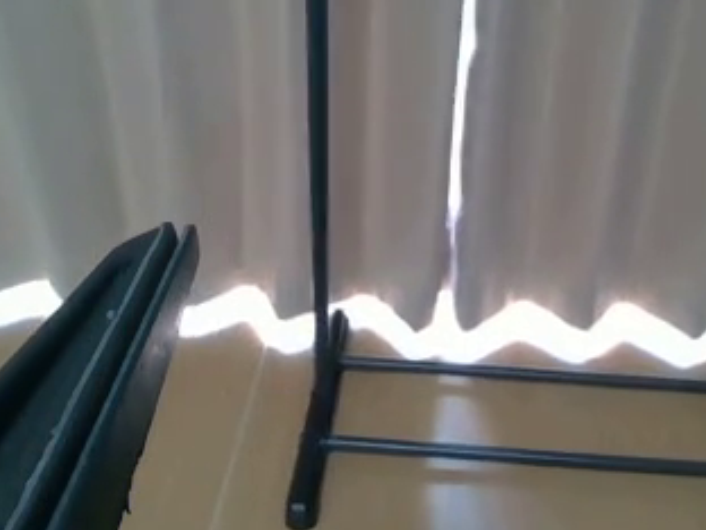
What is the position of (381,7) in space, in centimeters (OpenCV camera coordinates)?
(3.8, -32.8, 94.5)

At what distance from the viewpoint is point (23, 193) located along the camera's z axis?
1127mm

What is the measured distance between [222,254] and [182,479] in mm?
367

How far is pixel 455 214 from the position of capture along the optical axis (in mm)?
1056

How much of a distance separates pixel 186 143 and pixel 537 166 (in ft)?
1.617

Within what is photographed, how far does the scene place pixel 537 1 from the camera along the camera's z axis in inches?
35.27

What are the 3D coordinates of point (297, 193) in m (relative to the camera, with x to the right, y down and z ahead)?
(-0.076, -0.102, 1.068)

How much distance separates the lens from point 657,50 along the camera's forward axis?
2.983 feet

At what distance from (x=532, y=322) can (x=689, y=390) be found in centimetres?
25.4

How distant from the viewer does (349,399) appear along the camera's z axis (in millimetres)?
1072

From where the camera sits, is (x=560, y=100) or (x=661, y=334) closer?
(x=560, y=100)

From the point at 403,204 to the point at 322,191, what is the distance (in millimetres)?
238

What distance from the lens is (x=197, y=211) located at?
1124mm

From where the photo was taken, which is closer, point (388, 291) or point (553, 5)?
point (553, 5)

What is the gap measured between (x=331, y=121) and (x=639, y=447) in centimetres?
61.8

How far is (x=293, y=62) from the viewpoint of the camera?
37.63 inches

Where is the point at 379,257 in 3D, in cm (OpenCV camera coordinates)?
(4.3, -1.2, 114.3)

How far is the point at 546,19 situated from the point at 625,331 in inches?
20.31

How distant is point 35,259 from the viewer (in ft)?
3.945

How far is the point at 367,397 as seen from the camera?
1070 mm
